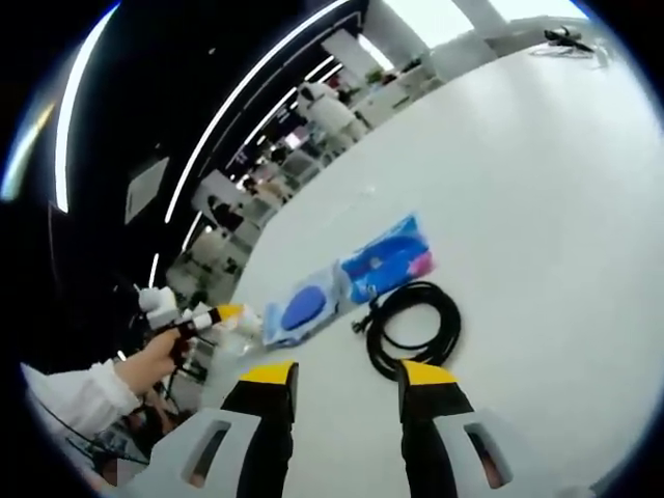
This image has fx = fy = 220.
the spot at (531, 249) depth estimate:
164 millimeters
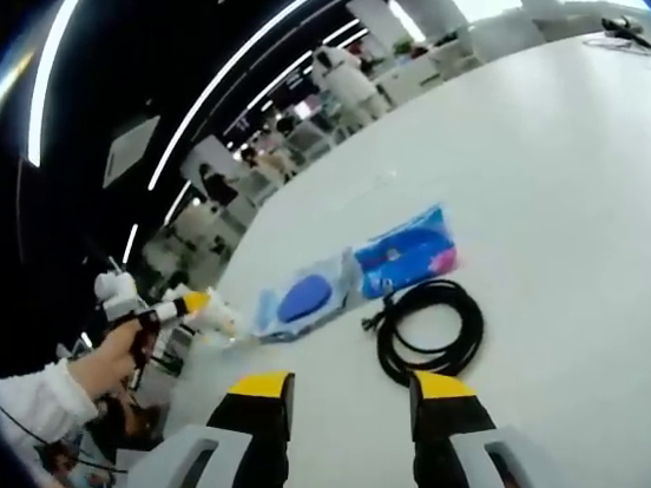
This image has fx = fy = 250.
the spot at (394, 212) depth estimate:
397 millimeters
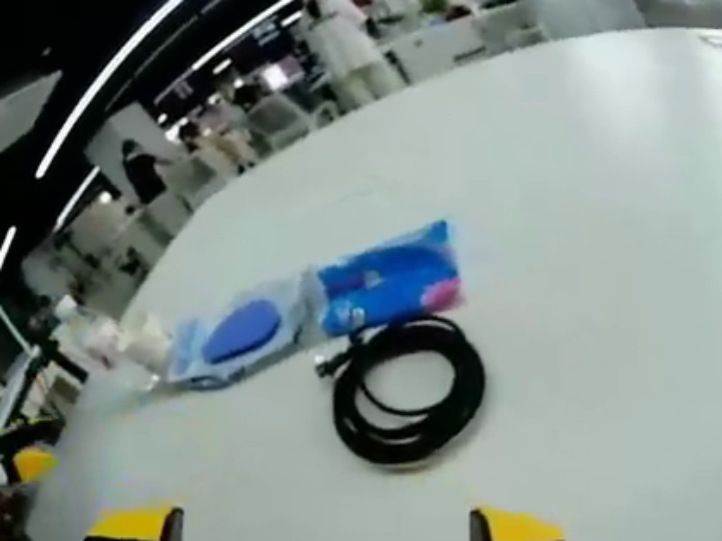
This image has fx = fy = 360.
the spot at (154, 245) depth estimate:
3907 millimeters
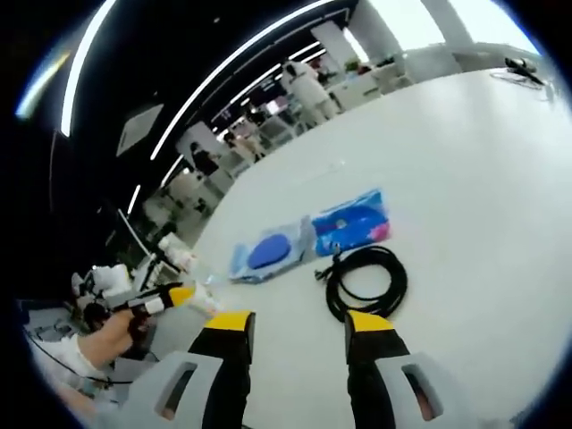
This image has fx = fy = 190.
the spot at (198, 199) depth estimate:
4220 millimeters
